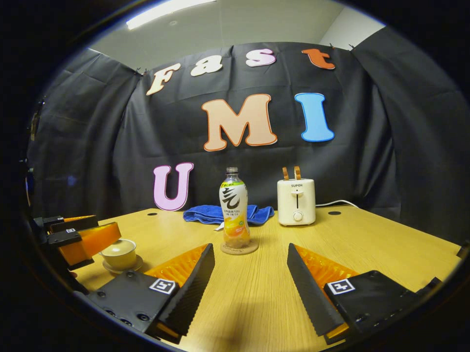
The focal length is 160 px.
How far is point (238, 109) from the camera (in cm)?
73.2
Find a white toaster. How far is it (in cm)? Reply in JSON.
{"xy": [295, 189], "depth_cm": 49.2}
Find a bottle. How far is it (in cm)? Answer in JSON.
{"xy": [232, 191], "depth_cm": 33.6}
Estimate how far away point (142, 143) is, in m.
0.86
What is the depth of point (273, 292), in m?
0.18
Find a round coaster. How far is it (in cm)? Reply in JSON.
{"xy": [250, 248], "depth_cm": 34.2}
